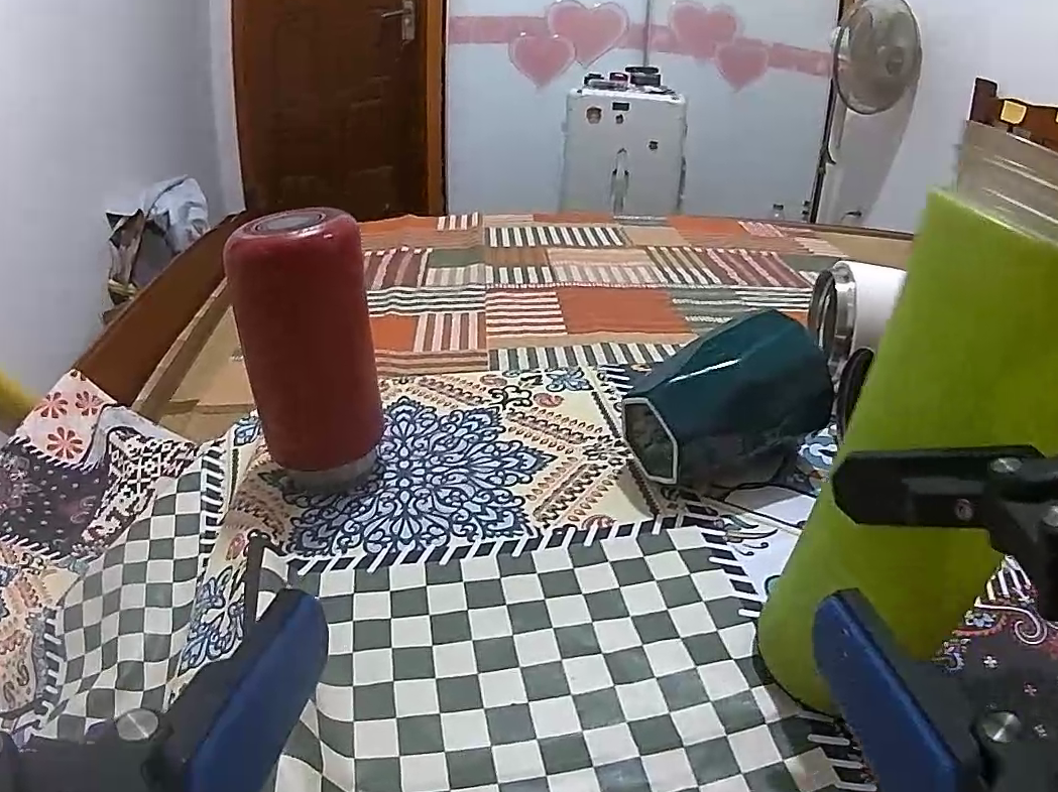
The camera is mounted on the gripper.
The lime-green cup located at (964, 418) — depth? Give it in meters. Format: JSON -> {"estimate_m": 0.114}
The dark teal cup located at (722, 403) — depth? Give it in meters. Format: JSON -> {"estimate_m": 0.257}
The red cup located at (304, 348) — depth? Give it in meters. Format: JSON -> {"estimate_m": 0.231}
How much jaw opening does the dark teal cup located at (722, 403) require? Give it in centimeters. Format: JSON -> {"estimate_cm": 10.1}
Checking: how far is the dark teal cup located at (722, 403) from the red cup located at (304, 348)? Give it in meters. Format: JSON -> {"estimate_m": 0.174}
